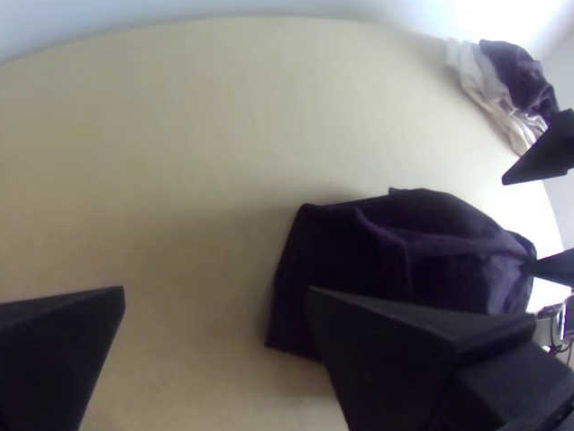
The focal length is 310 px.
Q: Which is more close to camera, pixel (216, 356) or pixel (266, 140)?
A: pixel (216, 356)
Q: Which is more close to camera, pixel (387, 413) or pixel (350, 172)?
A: pixel (387, 413)
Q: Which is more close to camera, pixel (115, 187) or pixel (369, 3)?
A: pixel (115, 187)
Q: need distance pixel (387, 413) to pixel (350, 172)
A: ~0.326 m
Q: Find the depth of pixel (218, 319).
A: ~0.268 m
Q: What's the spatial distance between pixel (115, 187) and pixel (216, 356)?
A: ~0.192 m
